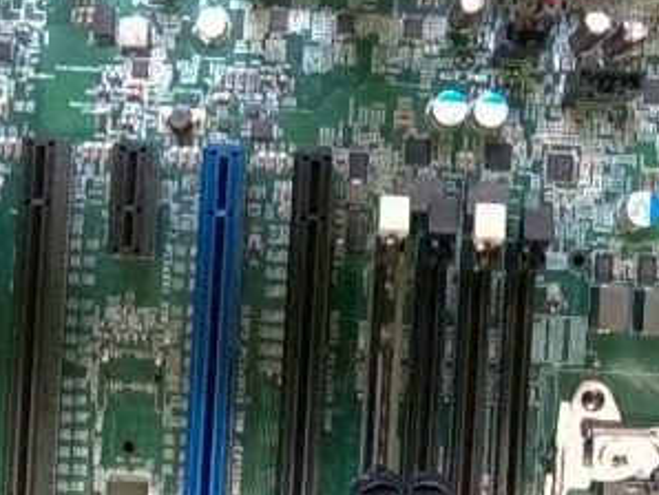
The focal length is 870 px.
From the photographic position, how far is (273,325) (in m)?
0.20

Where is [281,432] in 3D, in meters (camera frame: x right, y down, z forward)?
(-0.011, 0.042, 0.198)

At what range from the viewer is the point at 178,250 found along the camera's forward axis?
0.20 m

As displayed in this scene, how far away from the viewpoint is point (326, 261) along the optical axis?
198 mm

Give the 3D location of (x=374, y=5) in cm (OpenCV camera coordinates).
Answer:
(1.1, -5.7, 20.6)

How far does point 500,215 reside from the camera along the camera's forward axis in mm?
185

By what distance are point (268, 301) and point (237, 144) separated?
3.7 cm

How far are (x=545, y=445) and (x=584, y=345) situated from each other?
2.5 cm

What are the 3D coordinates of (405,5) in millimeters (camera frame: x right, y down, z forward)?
(18, -57, 206)

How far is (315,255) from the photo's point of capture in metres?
0.20

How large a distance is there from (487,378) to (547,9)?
0.274 feet

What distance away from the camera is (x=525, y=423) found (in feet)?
0.65

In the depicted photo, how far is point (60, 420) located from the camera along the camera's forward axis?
0.663 feet

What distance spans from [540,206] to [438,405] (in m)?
0.05

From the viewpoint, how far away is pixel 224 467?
197 millimetres

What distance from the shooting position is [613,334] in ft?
0.67

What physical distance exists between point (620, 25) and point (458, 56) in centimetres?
3.7

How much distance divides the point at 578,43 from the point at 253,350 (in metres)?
0.10
